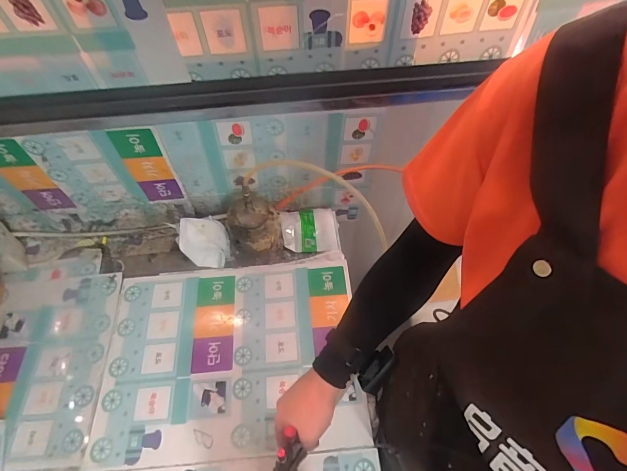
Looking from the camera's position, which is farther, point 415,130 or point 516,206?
point 415,130

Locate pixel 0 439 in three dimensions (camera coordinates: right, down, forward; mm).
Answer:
(-592, 386, 670)

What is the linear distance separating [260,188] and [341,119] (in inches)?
10.62

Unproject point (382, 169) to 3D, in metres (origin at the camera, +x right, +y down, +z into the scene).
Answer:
(0.166, -0.158, 0.853)

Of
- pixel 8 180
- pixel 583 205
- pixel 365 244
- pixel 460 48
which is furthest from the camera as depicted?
pixel 365 244

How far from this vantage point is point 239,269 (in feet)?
2.810

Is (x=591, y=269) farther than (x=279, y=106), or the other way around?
(x=279, y=106)

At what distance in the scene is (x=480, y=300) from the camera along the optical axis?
311 mm

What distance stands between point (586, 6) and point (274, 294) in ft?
2.622

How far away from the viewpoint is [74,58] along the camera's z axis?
1.888 feet

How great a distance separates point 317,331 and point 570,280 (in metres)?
0.587

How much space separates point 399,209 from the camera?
3.308 ft

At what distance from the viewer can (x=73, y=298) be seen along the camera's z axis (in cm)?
82.6

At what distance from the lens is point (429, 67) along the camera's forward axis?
2.202 feet

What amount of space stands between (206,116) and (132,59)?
151 mm

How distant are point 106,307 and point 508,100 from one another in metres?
0.865

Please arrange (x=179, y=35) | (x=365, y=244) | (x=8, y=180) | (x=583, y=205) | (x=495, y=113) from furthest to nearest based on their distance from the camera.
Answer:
(x=365, y=244)
(x=8, y=180)
(x=179, y=35)
(x=495, y=113)
(x=583, y=205)

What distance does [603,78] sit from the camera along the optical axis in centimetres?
21.2

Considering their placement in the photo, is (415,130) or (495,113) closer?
(495,113)

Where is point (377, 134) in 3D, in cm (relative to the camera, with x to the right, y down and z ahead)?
(13.9, -22.0, 77.7)

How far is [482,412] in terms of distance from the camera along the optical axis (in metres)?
0.340

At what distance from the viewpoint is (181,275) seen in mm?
849

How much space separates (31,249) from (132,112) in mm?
526
